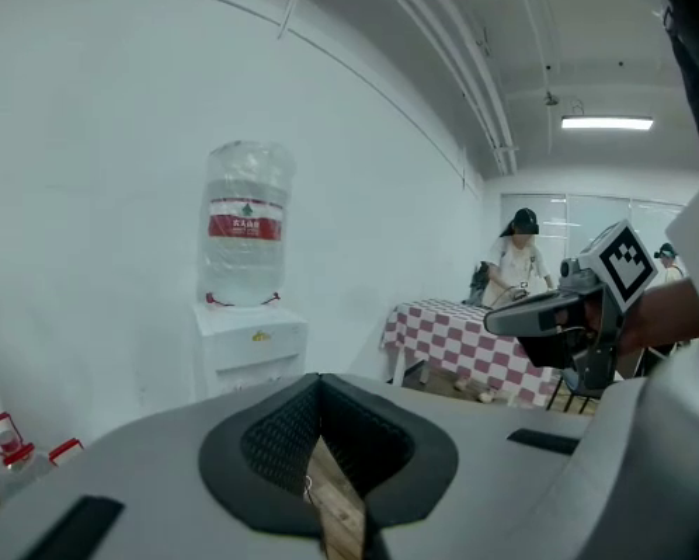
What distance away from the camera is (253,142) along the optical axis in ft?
1.414

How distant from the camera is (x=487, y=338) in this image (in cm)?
97.5

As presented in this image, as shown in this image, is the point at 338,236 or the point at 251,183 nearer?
the point at 251,183

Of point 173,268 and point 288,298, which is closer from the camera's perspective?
point 173,268

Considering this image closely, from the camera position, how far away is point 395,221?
4.285ft

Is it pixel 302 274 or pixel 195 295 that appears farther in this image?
pixel 302 274

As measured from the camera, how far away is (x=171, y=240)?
49.0cm

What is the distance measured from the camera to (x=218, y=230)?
1.432ft

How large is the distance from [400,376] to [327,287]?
84.9 centimetres

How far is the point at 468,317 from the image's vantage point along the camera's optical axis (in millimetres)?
1119

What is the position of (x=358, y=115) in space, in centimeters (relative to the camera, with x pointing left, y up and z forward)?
(-7.5, 87.4, 96.6)

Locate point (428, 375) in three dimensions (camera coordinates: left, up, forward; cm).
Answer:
(-69.4, -81.4, 172.8)

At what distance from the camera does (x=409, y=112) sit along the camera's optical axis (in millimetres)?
1322

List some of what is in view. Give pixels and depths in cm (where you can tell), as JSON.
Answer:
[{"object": "person", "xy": [521, 264]}, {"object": "dispenser", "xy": [251, 345], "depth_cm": 46.2}]

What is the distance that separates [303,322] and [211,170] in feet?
1.564

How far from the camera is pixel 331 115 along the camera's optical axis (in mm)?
847

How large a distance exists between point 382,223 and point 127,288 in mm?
1207

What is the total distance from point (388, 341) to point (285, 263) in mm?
898
